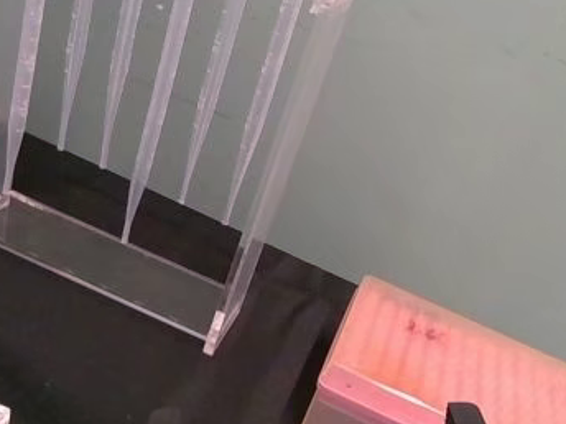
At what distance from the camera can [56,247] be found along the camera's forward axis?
34.8 centimetres

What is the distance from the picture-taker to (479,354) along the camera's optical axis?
0.984 ft

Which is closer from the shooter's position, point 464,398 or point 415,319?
point 464,398

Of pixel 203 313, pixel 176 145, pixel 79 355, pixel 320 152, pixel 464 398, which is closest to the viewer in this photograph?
pixel 464 398

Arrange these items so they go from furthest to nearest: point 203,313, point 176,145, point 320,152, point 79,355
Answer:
point 176,145
point 320,152
point 203,313
point 79,355

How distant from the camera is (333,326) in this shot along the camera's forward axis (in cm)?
37.1

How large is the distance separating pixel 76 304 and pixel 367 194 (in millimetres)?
463

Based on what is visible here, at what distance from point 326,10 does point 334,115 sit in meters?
0.454

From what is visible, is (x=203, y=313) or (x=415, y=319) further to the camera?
(x=203, y=313)

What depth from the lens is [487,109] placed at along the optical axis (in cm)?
65.9

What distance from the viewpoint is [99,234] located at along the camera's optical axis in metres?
0.368

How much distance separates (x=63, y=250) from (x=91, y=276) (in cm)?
2.4

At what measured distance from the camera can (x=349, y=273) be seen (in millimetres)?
785

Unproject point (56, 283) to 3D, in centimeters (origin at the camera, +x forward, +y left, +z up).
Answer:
(33.0, 11.7, -3.7)

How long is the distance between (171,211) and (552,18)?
41.3 centimetres

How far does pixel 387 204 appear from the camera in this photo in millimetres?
733

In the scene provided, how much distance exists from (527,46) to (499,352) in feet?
1.346

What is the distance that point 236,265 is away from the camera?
12.58 inches

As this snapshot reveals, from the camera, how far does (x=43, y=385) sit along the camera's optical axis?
0.909 ft

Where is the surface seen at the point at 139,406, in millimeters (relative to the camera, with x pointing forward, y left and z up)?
(283, 64, -86)

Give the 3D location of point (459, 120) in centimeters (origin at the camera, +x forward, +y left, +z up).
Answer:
(67.2, -18.1, 9.4)

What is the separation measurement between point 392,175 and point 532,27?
20.3 cm

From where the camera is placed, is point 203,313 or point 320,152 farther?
point 320,152
